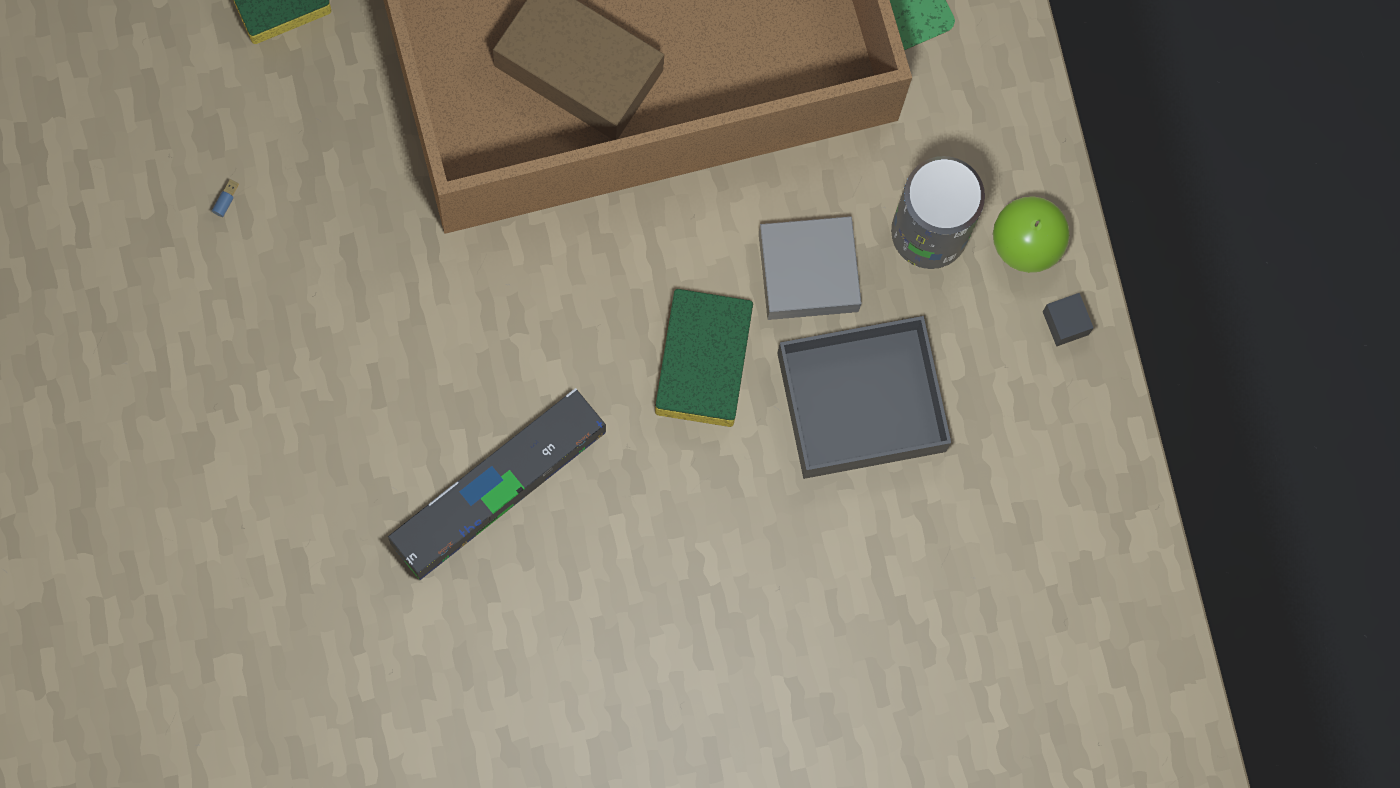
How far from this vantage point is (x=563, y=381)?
106.88 inches

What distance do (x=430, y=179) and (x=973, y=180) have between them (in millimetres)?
463

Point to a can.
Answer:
(937, 212)

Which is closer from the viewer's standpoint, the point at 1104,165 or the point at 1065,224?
the point at 1065,224

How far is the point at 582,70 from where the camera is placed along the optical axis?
2.72 m

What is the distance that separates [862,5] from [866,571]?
481 millimetres

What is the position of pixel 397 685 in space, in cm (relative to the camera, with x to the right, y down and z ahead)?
(-24.8, 23.9, 265.6)

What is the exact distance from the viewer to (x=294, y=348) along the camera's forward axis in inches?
106.79

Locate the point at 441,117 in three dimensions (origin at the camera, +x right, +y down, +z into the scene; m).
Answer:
(-0.220, -0.235, 2.757)

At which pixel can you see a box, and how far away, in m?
(497,484), 2.656 m

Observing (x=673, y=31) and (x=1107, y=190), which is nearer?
(x=673, y=31)

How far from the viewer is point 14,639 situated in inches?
104.42

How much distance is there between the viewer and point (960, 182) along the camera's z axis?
2.64 m

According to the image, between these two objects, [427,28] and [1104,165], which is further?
[1104,165]

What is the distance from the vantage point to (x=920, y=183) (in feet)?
8.65

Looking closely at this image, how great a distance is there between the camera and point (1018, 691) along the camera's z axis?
2673mm

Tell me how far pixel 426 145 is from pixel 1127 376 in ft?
2.04

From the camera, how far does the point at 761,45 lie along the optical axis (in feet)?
9.12

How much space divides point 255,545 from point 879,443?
52.6cm
